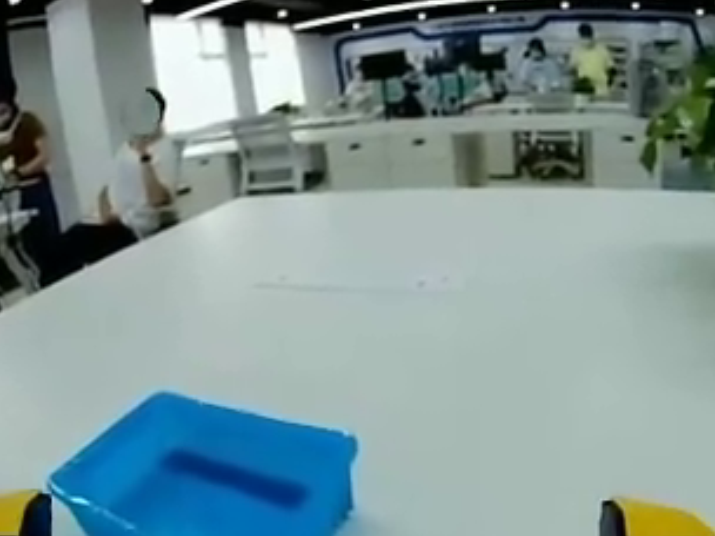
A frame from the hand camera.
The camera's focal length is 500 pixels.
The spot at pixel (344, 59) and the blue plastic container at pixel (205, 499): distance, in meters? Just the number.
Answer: 6.21
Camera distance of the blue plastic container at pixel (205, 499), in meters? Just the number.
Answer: 0.30
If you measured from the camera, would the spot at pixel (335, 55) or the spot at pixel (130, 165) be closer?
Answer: spot at pixel (130, 165)
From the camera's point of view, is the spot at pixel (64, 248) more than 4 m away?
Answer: No.
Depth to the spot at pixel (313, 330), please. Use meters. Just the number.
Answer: 0.54
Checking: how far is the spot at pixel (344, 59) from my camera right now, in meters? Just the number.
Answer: 5.86
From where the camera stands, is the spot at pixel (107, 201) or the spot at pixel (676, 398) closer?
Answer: spot at pixel (676, 398)
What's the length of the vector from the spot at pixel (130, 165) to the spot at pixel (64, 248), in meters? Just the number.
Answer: 0.52
